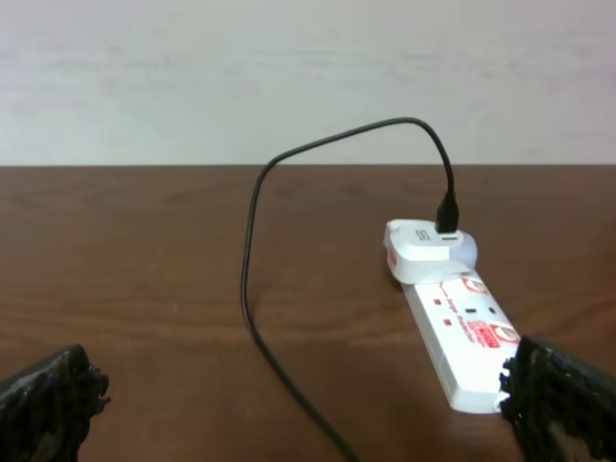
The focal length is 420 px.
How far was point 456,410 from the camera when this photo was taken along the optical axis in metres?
0.272

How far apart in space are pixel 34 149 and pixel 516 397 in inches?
26.42

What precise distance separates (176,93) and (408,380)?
0.457m

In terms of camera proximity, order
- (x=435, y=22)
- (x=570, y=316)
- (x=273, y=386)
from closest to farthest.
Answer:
(x=273, y=386), (x=570, y=316), (x=435, y=22)

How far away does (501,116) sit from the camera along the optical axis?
23.64 inches

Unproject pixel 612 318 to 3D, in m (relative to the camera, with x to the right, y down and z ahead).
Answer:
(0.253, 0.073, 0.353)

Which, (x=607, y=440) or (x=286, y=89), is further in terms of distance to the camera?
(x=286, y=89)

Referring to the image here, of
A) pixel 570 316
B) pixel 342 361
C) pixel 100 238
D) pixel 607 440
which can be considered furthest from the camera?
pixel 100 238

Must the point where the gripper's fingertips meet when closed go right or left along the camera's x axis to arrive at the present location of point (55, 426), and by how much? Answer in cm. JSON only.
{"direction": "left", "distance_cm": 4.2}

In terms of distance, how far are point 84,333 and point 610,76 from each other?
28.15 inches

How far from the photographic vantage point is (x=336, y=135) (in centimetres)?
58.7

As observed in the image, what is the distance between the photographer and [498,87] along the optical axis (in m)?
0.579

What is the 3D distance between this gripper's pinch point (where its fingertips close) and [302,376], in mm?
207

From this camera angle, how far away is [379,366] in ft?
0.986

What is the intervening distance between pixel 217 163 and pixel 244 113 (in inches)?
3.34

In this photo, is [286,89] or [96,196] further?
[286,89]

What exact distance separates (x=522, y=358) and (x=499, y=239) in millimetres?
394

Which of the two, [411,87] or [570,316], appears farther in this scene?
[411,87]

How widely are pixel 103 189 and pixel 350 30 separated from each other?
1.236ft

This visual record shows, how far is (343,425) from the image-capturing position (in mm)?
260

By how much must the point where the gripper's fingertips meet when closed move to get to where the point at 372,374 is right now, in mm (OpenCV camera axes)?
(49, 66, 200)

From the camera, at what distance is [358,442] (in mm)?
252

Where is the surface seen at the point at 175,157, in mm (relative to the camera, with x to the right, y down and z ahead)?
(-192, -106, 593)

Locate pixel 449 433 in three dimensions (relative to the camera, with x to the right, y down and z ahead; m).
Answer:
(0.087, 0.124, 0.258)

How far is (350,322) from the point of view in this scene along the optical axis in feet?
1.110

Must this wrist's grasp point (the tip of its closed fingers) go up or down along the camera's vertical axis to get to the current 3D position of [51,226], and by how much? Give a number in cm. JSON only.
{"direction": "up", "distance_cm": 3.9}

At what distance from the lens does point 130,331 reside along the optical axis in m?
0.322
